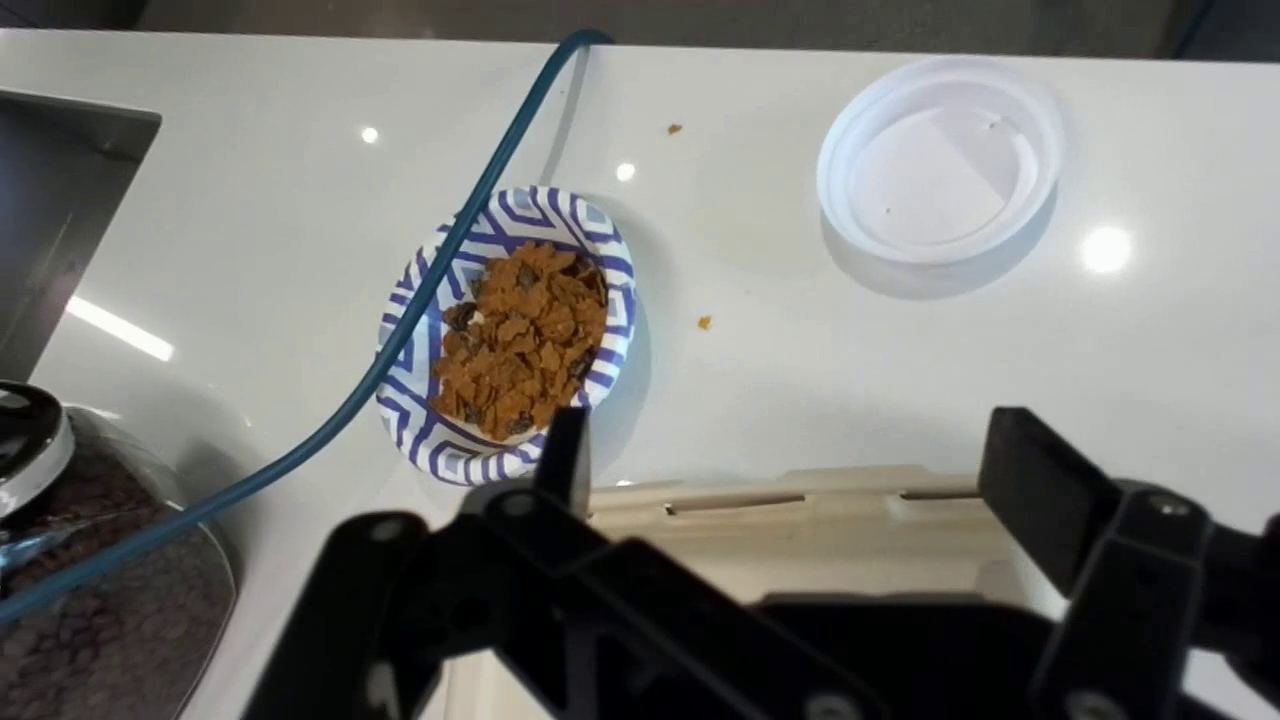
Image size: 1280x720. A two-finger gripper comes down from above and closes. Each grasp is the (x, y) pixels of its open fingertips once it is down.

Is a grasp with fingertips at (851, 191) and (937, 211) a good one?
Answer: No

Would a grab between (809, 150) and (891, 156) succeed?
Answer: Yes

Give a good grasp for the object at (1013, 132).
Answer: [[812, 127], [913, 150]]

